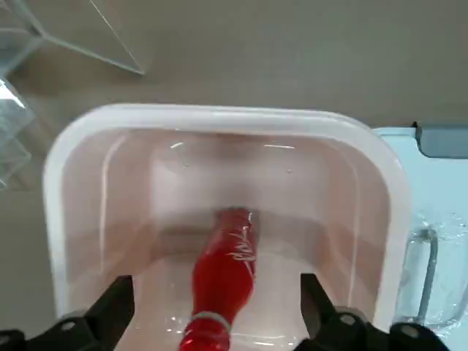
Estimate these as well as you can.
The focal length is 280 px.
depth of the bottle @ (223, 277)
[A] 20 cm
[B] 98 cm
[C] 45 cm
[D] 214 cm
[A]
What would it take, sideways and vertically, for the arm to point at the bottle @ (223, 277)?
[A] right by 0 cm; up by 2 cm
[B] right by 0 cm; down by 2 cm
[B]
